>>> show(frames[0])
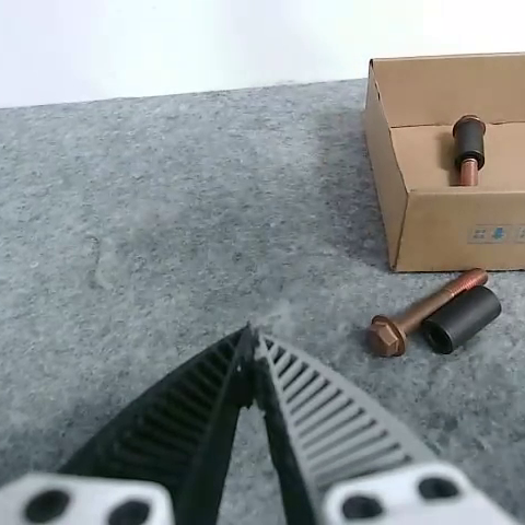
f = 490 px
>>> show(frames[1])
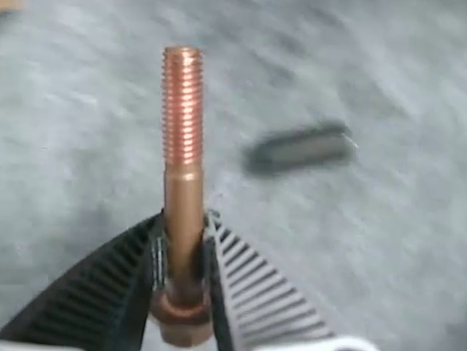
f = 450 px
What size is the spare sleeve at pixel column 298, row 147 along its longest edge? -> about 47 mm
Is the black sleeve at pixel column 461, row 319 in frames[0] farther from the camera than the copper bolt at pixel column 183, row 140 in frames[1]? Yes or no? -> yes
